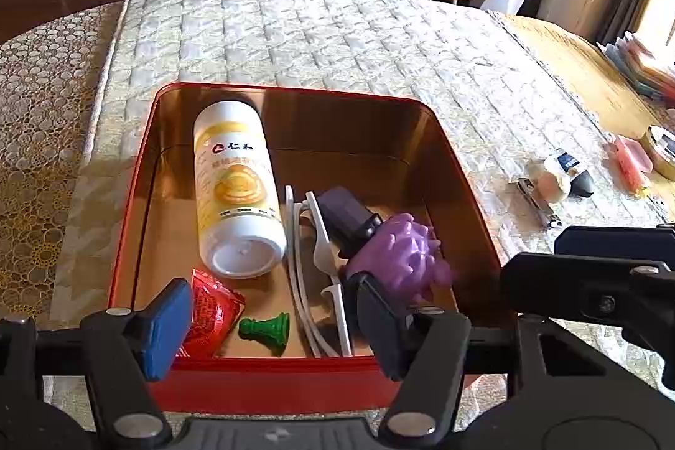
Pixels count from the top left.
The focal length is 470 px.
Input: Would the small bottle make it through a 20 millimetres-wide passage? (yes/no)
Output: no
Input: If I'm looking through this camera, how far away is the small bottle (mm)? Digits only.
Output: 224
